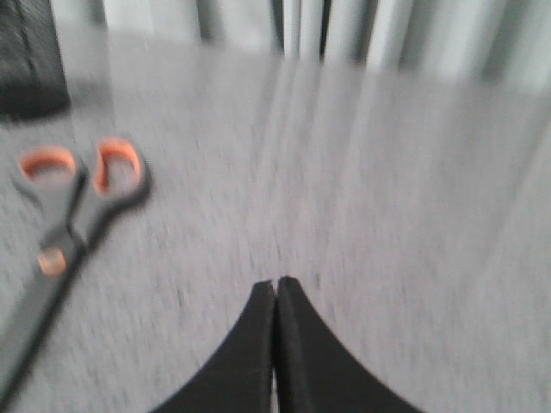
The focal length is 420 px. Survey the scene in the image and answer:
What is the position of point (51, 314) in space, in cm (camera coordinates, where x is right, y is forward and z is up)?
(-9.7, 18.1, -5.0)

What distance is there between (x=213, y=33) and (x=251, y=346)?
1.956ft

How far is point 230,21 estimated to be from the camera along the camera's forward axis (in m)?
0.60

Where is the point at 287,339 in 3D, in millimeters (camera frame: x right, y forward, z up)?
(2, 83, -28)

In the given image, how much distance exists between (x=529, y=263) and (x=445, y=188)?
0.08 meters

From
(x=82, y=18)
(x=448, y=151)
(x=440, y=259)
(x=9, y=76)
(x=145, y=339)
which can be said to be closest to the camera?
(x=145, y=339)

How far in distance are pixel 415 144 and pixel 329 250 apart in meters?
0.19

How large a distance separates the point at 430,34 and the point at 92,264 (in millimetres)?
526

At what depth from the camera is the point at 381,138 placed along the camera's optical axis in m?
0.39

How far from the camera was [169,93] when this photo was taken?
418mm

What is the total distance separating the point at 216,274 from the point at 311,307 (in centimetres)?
12.5

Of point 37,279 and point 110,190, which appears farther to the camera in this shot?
point 110,190

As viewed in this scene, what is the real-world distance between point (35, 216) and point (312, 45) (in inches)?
17.85

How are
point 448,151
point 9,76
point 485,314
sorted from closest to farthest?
point 485,314, point 9,76, point 448,151

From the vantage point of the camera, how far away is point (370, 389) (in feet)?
0.21

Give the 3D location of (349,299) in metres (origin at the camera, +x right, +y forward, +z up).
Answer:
(0.035, 0.210, -0.051)

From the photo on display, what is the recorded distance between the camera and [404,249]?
0.25 metres

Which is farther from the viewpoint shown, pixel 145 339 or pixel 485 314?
pixel 485 314

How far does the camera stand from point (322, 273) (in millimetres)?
224

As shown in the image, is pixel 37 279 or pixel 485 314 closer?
pixel 37 279

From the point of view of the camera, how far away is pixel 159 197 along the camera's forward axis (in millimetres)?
266

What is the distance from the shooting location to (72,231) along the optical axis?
0.720 ft

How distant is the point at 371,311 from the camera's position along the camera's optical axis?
204 mm
